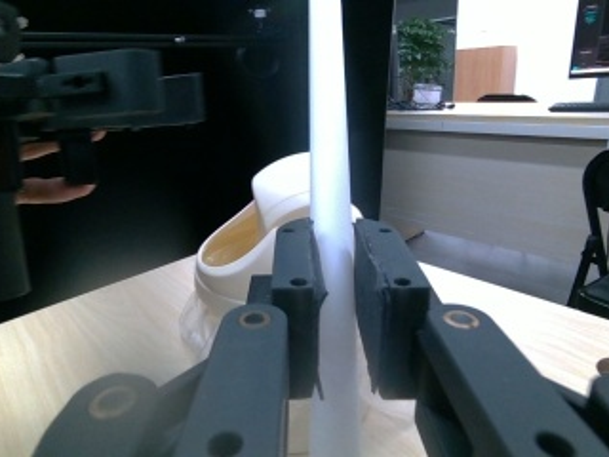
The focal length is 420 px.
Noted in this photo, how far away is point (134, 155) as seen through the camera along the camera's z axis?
3.702 ft

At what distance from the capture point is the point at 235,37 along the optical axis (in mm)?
1333

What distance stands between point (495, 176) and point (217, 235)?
1.42 metres

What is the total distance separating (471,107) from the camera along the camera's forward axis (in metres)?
1.82

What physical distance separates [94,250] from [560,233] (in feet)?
4.78

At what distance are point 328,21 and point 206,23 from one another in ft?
4.19

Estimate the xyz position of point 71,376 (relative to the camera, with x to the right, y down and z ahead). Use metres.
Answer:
(-0.233, 0.148, 0.408)

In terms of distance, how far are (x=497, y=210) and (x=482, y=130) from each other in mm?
299

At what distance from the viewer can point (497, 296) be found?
49.7 centimetres

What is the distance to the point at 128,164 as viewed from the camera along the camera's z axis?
112.0 cm

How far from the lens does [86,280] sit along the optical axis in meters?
1.08

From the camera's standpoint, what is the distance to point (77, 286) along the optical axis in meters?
1.07

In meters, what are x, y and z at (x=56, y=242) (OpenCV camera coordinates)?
(-0.618, 0.036, 1.015)

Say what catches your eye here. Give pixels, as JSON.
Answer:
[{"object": "potted plant", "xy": [423, 58]}]

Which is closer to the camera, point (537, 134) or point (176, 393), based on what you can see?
point (176, 393)

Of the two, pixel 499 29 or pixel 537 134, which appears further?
pixel 499 29

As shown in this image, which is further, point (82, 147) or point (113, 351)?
point (113, 351)

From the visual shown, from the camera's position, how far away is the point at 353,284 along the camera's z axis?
119mm
